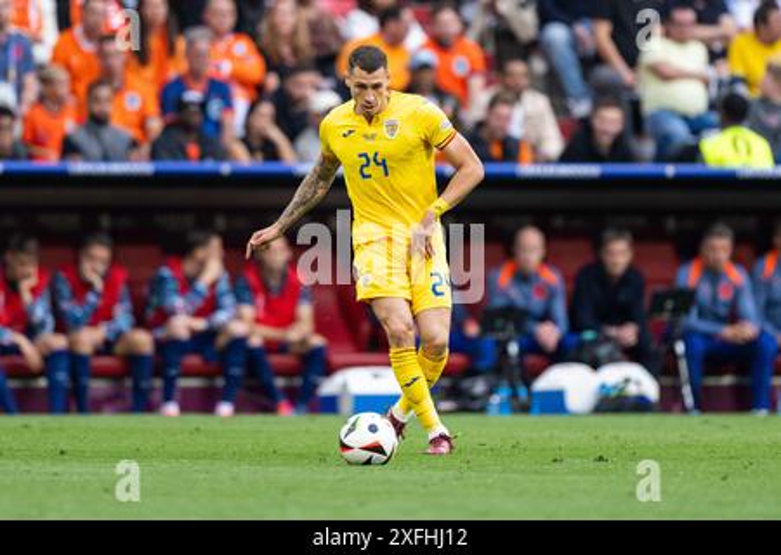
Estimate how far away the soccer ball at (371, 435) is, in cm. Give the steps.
Opposite edges: (337, 439), (398, 439)
Real size ~ 31.3 cm
Apparent size = 398 - 337 = 61 px
Focal length ~ 1910 px
Distance from the camera = focal length * real size / apparent size = 1910 * 31.3 / 61 = 980.0 cm
